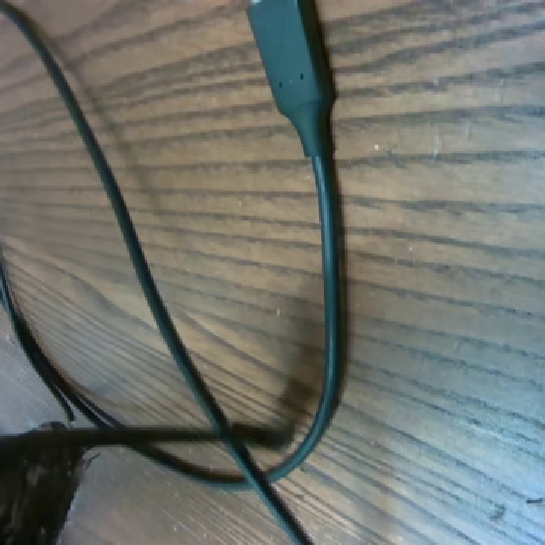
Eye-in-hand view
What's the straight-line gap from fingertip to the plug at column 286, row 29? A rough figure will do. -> The gap from the gripper tips to the plug at column 286, row 29 is around 9 centimeters.
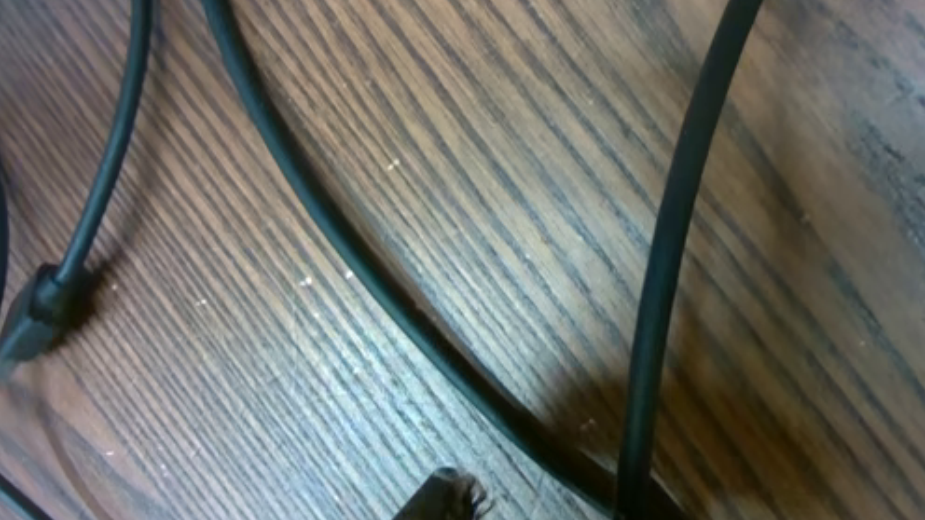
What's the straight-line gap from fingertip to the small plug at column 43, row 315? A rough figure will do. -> The gap from the gripper tips to the small plug at column 43, row 315 is around 12 centimeters.
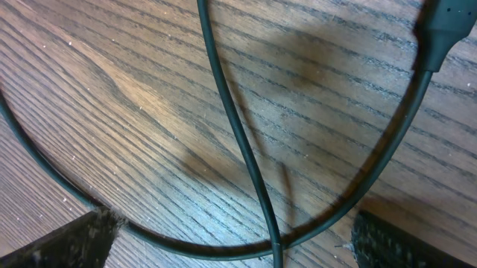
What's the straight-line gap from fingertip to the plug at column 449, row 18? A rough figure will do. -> The gap from the gripper tips to the plug at column 449, row 18 is around 10 centimeters.
